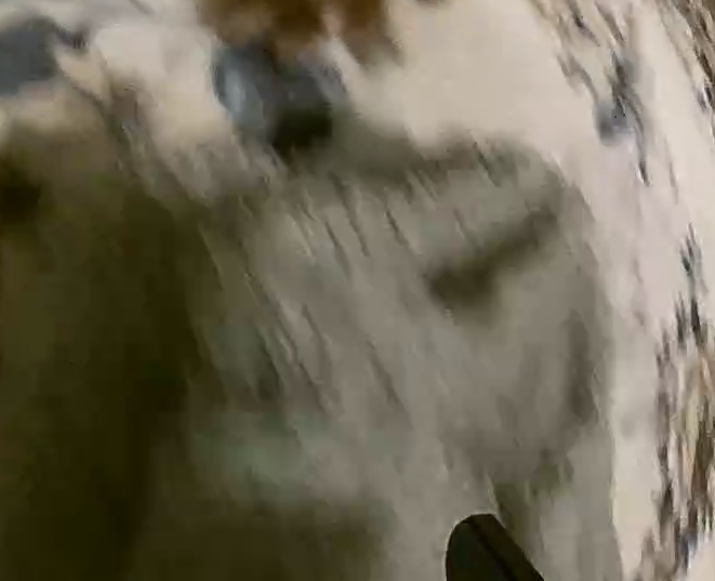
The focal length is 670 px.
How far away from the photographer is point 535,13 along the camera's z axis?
1.079 ft

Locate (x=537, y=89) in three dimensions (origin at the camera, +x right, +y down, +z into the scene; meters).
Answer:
(0.091, -0.098, 0.308)

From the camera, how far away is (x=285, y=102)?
21.2cm

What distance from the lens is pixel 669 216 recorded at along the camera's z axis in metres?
0.459

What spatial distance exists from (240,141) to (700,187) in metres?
0.535

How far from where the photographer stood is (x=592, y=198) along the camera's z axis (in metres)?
0.331

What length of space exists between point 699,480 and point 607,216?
256mm

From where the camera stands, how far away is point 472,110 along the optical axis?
0.266 metres

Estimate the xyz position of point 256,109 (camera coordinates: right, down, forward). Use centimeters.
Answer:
(-3.0, -5.8, 20.5)

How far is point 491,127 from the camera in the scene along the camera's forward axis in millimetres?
271

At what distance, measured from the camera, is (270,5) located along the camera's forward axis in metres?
0.214

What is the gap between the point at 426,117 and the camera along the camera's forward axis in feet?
0.817

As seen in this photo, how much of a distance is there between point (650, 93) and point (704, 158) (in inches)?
7.50

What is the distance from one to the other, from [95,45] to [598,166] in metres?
0.276

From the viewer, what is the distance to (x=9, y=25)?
0.506 feet

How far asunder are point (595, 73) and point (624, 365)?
17.7 cm

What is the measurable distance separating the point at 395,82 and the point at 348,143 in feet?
0.122

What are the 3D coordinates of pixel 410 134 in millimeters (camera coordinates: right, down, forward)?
(21, -57, 240)
